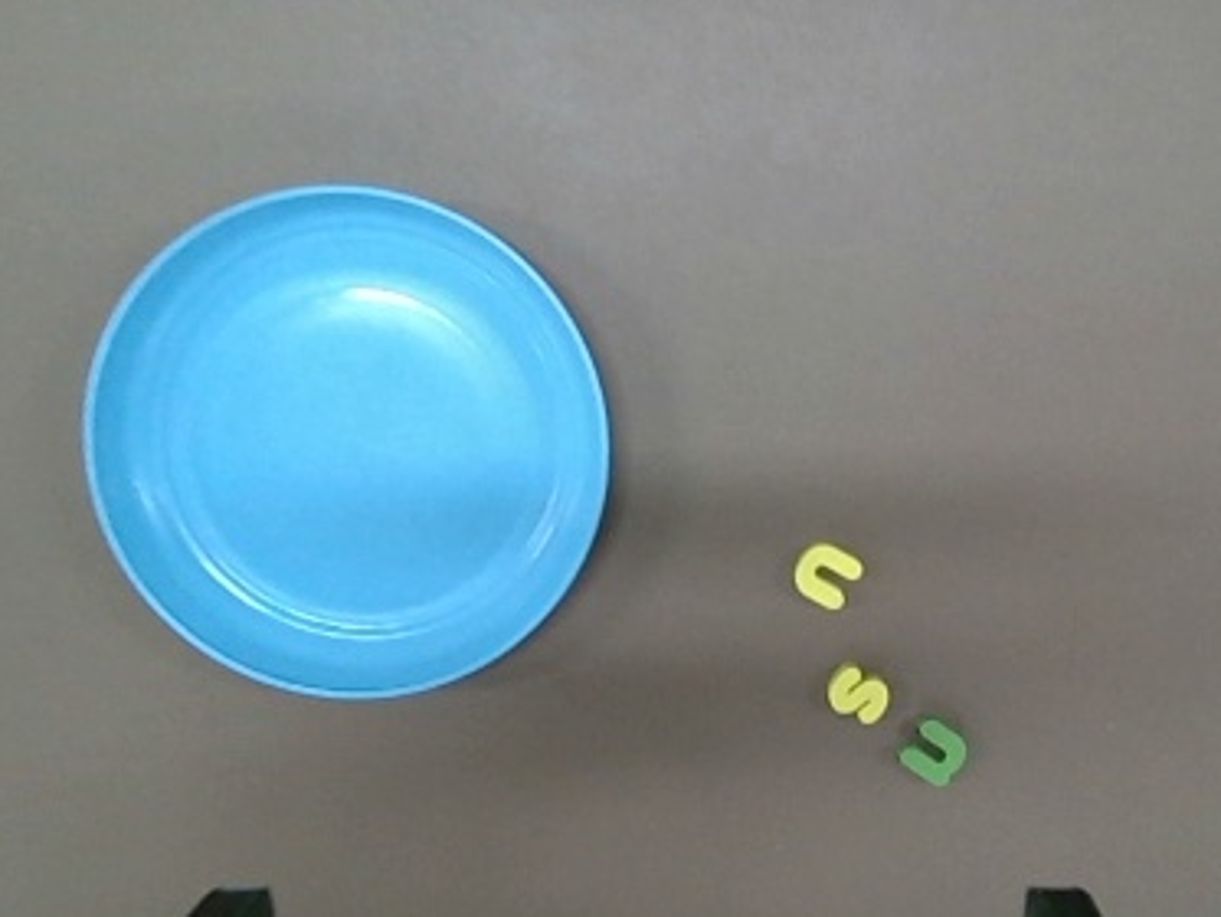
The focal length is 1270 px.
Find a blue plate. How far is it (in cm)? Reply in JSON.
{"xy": [348, 407], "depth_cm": 50.0}
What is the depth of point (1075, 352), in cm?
51.4
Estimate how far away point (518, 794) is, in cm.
53.1
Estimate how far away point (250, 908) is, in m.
0.141
